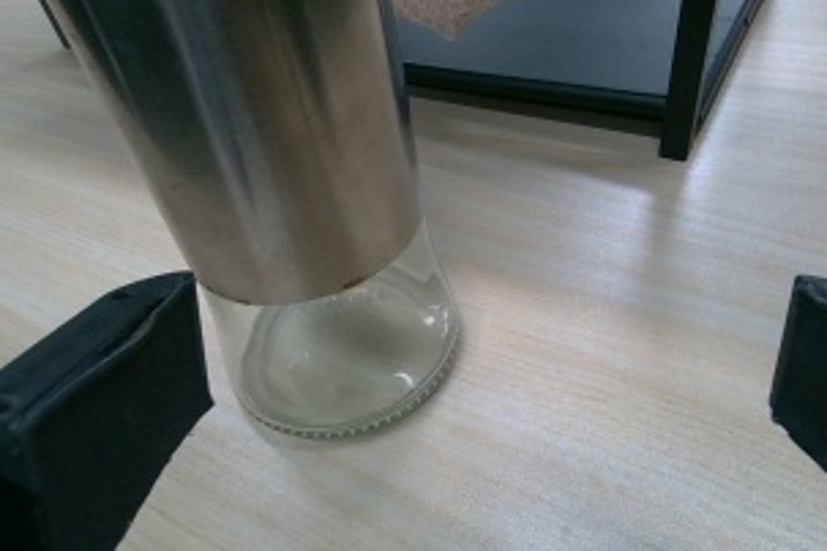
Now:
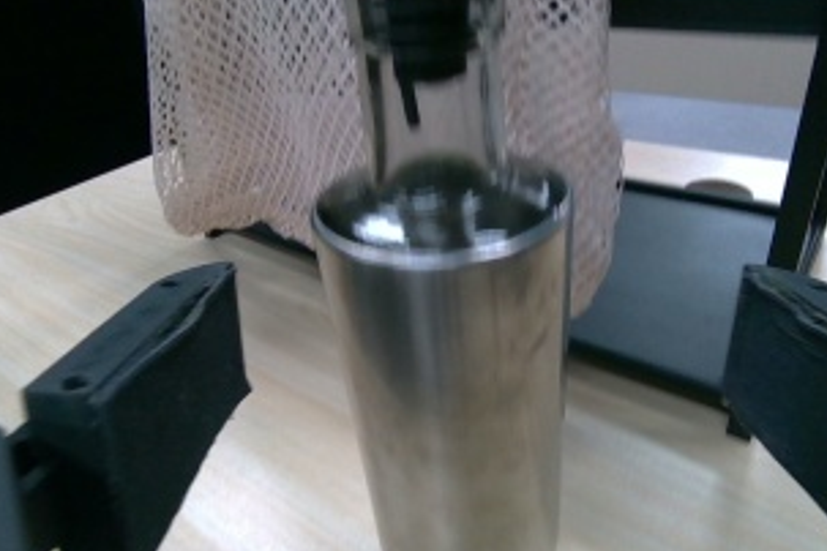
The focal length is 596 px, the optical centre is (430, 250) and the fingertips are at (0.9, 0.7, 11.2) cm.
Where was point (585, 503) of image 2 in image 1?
[488, 237]
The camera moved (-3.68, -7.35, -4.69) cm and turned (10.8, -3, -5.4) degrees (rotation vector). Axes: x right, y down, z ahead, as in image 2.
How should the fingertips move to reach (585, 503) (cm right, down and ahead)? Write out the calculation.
Match in image 1: (488, 237)
Lens distortion: small
Corrected for the turn = (488, 237) rotated by (-10.8, 3, 5.4) degrees = (516, 358)
Shift in y = 358 − 503 = -145 px
Pixels from centre = 358 − 250 = 108 px
Depth = (focal length × move down − pixels from centre × move ahead) / shift = (596 × (-7.35) − 108 × (-4.69)) / (-145) = (-4380.6 − (-506.52)) / (-145) = -3874.08 / (-145) = 26.7 cm
Right of the camera = (x − centre x) × depth / focal length = (585 − 430) × 26.7 / 596 = 6.9 cm
Down from the camera = (y − centre y) × depth / focal length = (503 − 250) × 26.7 / 596 = 11.3 cm
From the fingertips = (right, down, depth) − fingertips = (6.9, 11.3, 26.7) − (0.9, 0.7, 11.2) = (6.0, 10.6, 15.5) cm
If I closed now, would that point be between the fingertips? no
